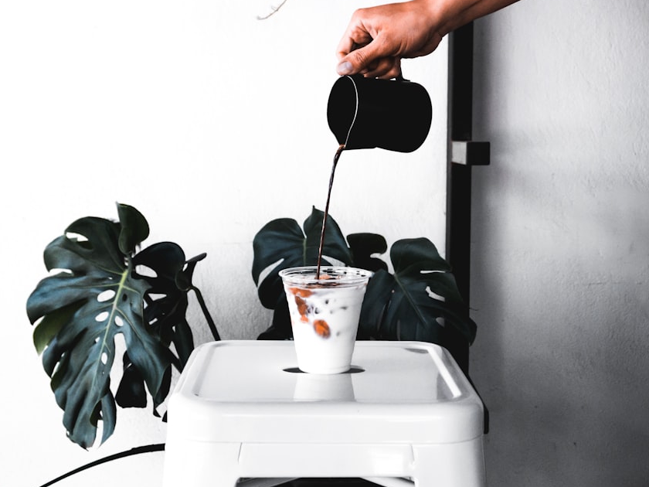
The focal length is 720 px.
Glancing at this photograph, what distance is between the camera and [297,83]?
53.0 inches

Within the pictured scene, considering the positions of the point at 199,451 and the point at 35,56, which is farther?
the point at 35,56

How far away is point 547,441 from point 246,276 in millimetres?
678

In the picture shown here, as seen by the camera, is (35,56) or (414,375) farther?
(35,56)

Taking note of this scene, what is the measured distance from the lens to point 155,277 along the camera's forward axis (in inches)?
46.2

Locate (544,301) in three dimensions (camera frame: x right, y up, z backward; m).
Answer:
(0.43, -0.11, -1.41)

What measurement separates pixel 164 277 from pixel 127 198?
0.26 m

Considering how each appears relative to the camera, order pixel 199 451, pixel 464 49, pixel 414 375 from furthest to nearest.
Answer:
pixel 464 49 → pixel 414 375 → pixel 199 451

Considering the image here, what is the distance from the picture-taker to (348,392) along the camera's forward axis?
82cm

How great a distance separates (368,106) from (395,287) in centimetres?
35

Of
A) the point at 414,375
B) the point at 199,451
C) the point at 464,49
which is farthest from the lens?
the point at 464,49

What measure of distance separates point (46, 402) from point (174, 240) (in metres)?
0.40

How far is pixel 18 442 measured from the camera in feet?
4.56

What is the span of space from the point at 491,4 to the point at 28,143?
0.86 m

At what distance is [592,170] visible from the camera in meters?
1.38

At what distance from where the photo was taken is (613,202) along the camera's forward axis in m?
1.39

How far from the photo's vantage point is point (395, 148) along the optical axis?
97cm

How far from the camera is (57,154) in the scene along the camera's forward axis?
1345mm

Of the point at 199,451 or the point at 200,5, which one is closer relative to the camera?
the point at 199,451

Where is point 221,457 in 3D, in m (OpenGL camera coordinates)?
(-0.11, -0.22, -0.75)

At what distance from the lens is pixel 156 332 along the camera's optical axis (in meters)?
1.18

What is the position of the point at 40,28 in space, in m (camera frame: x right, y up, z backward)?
(-0.52, 0.39, -1.32)

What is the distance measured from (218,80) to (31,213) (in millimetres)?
431
